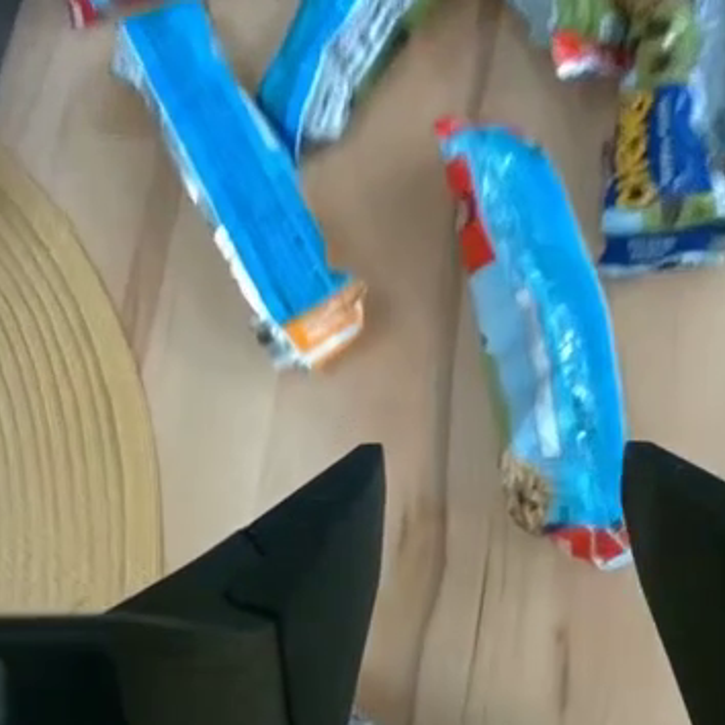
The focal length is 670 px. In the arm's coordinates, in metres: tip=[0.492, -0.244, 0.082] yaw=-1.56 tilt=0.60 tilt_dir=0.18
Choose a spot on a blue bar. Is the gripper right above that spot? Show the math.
Blue bar: pixel (539, 418)
Going straight down, the gripper lands at: (523, 492)
Gap right in the image ≈ 0.005 m
Gap up in the image ≈ 0.018 m
Image right, in the arm's axes = (cos(yaw), sin(yaw)) = (cos(-1.56), sin(-1.56)) = (0.011, -1.000)
Image up, in the arm's axes = (-sin(yaw), cos(yaw)) = (1.000, 0.011)
Move = gap right * image right + gap up * image up = 0.005 * (0.011, -1.000) + 0.018 * (1.000, 0.011) = (0.018, -0.005) m
Goal = tip + move = (0.492, -0.244) + (0.018, -0.005) = (0.510, -0.249) m
Distance to move = sqrt(0.018^2 + (-0.005)^2) = 0.019 m
Lined up (within 0.02 m)? 0.019 < 0.02, so yes
